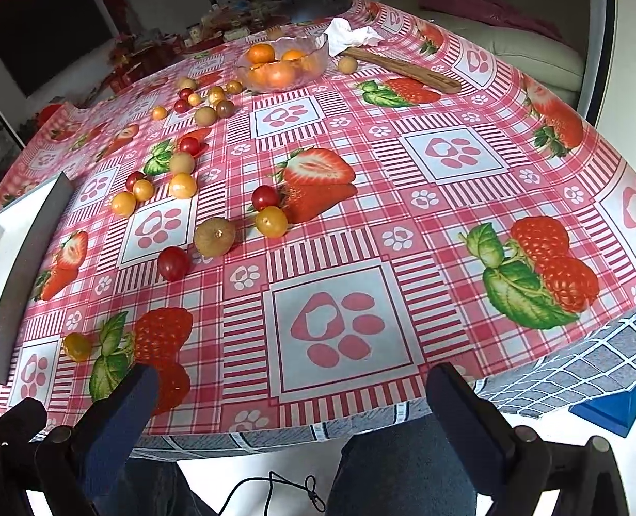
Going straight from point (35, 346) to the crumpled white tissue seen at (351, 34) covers 54.9 centimetres.
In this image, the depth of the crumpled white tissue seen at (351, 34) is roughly 38.9 centimetres.
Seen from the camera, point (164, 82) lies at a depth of 53.6 centimetres.
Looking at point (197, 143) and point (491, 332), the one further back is point (197, 143).
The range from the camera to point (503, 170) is 21.1 centimetres.
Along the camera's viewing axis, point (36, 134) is 45.5 centimetres out.
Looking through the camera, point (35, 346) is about 18.8 centimetres away.
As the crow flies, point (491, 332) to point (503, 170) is 13.8 centimetres.
